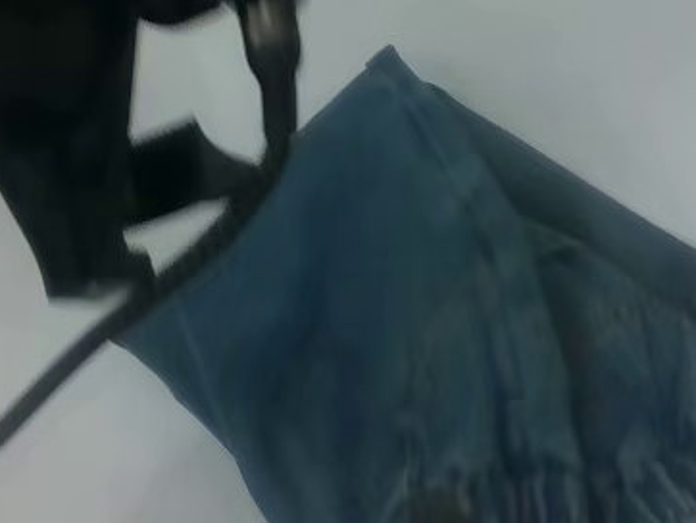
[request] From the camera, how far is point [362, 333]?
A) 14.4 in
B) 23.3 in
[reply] B
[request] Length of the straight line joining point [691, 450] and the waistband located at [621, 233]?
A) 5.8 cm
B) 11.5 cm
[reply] B
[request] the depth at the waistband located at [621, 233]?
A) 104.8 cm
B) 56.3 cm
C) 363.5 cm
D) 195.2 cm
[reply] B
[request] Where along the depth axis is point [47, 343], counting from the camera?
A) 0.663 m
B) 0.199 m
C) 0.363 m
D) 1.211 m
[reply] A
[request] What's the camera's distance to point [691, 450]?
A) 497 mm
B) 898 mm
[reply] A
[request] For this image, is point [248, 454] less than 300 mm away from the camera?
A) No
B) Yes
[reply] A
